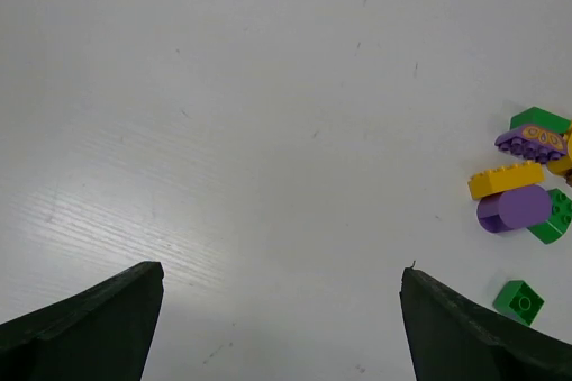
Operator: Which way should the wrist camera pan, left or right, to bring the purple brick located at column 525, row 206 to the middle of the image?
A: right B: left
Robot: A
Operator: Would turning the camera left reduce the error in centring the purple brick located at column 525, row 206?
A: yes B: no
Robot: B
